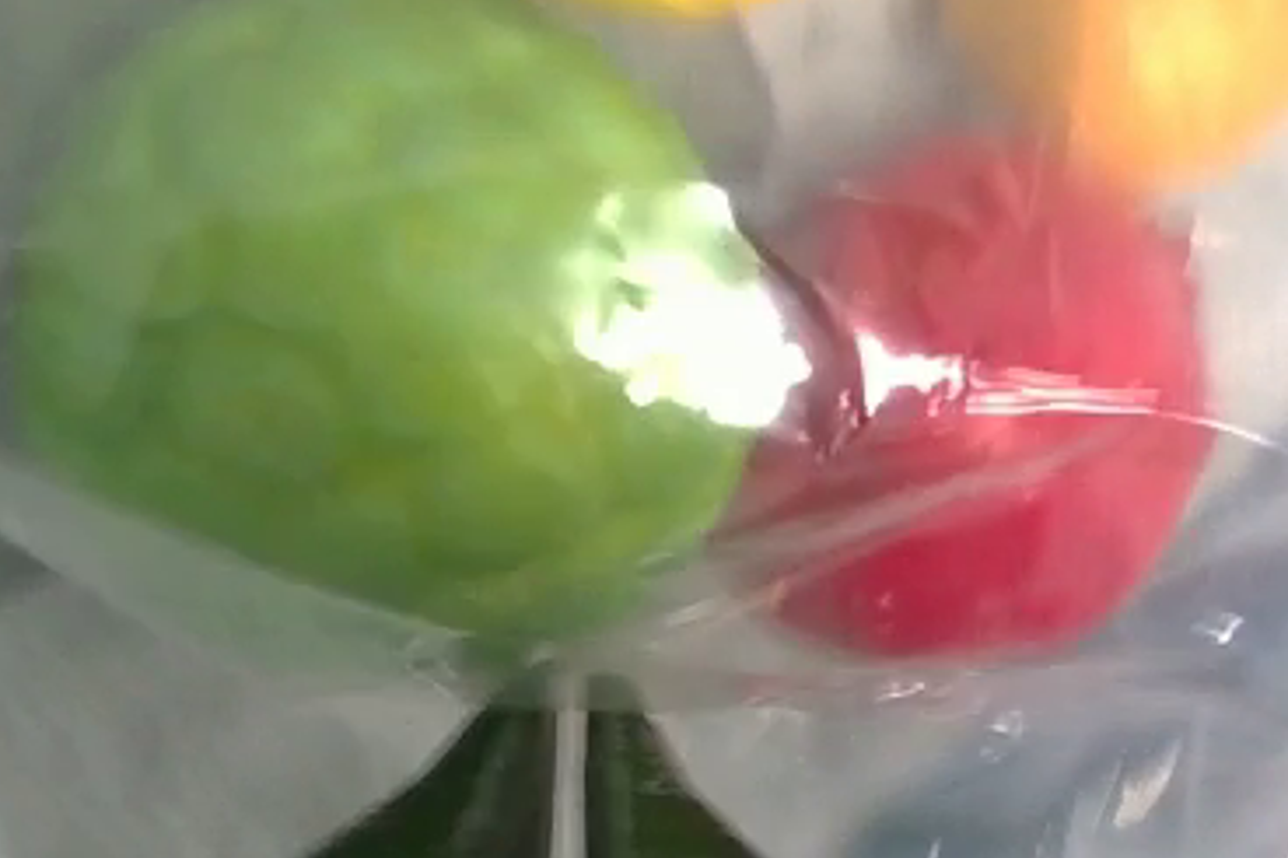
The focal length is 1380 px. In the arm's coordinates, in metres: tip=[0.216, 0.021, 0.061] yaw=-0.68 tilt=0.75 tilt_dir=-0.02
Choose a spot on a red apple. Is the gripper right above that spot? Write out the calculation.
Red apple: at (985, 467)
Going straight down, the gripper lands at: (341, 516)
Error right in the image ≈ 0.061 m
Error up in the image ≈ 0.013 m
Image right, in the arm's axes = (cos(yaw), sin(yaw)) = (cos(-0.68), sin(-0.68)) = (0.778, -0.629)
Image up, in the arm's axes = (-sin(yaw), cos(yaw)) = (0.629, 0.778)
Move = error right × image right + error up × image up = 0.061 × (0.778, -0.629) + 0.013 × (0.629, 0.778) = (0.056, -0.028) m
New position = tip + move = (0.216, 0.021) + (0.056, -0.028) = (0.272, -0.007) m
Distance to move = √(0.056² + (-0.028)²) = 0.063 m
Lined up (within 0.02 m)? 0.063 ≥ 0.02, so no
